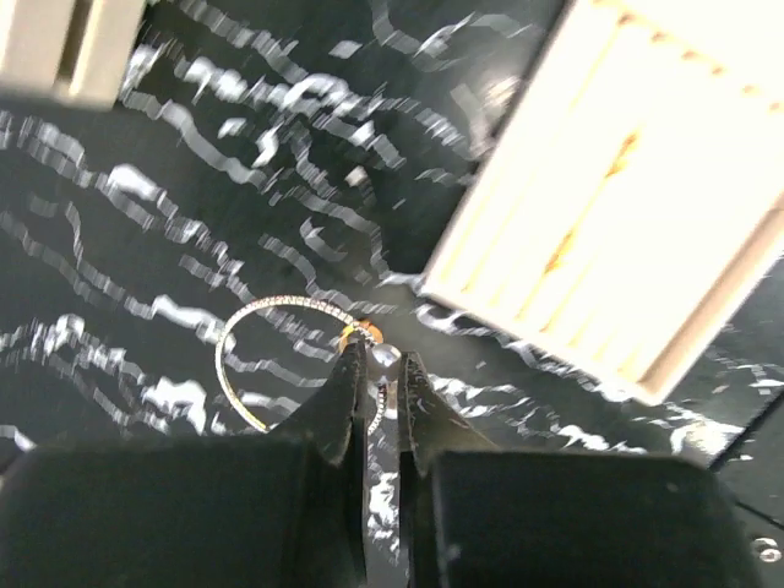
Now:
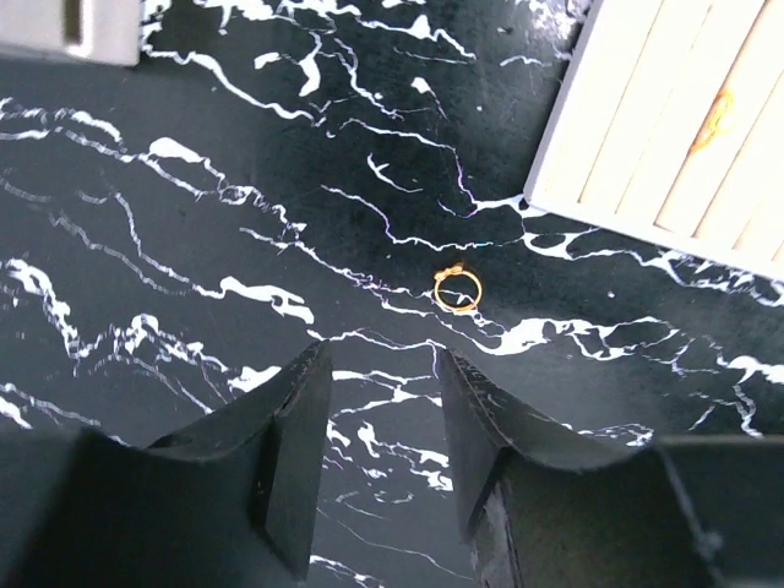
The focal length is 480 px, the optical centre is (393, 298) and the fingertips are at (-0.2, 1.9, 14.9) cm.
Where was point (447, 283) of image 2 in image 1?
[352, 336]
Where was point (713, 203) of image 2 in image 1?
[559, 310]
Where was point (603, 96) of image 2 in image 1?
[489, 217]
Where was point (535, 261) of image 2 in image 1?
[424, 331]
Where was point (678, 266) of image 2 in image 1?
[528, 352]
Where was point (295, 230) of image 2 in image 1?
[233, 266]
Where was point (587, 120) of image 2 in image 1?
[476, 232]
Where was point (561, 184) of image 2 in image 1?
[452, 274]
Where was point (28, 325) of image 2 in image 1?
out of view
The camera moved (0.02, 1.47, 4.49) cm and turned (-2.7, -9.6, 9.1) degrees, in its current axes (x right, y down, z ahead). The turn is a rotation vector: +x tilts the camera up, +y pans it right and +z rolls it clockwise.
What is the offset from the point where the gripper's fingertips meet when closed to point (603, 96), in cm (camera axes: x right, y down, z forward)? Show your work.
Same point in image 1: (489, 217)
Lens distortion: small
With the camera's turn undone = (489, 217) rotated by (2.7, 9.6, -9.1) degrees = (560, 167)
Disparity in y = 167 - 96 = 71 px
Pixels from centre = 167 - 298 = -131 px
Depth = (focal length * move down - pixels from centre * move ahead) / disparity = (480 * 1.47 - (-131) * 4.49) / 71 = (705.6 - (-588.19)) / 71 = 1293.79 / 71 = 18.2 cm
Right of the camera: about 8.1 cm
Down from the camera: about -7.8 cm
From the fingertips = (right, down, depth) - fingertips = (8.1, -7.8, 18.2) - (-0.2, 1.9, 14.9) = (8.3, -9.7, 3.3) cm
Would the fingertips close on that exact spot? no
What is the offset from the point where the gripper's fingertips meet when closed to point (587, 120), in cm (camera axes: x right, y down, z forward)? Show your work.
Same point in image 1: (476, 232)
Lens distortion: small
With the camera's turn undone = (476, 232) rotated by (2.7, 9.6, -9.1) degrees = (549, 186)
Disparity in y = 186 - 120 = 66 px
Pixels from centre = 186 - 298 = -112 px
Depth = (focal length * move down - pixels from centre * move ahead) / disparity = (480 * 1.47 - (-112) * 4.49) / 66 = (705.6 - (-502.88)) / 66 = 1208.48 / 66 = 18.3 cm
Right of the camera: about 7.5 cm
Down from the camera: about -6.9 cm
From the fingertips = (right, down, depth) - fingertips = (7.5, -6.9, 18.3) - (-0.2, 1.9, 14.9) = (7.7, -8.8, 3.4) cm
Would the fingertips close on that exact spot? no
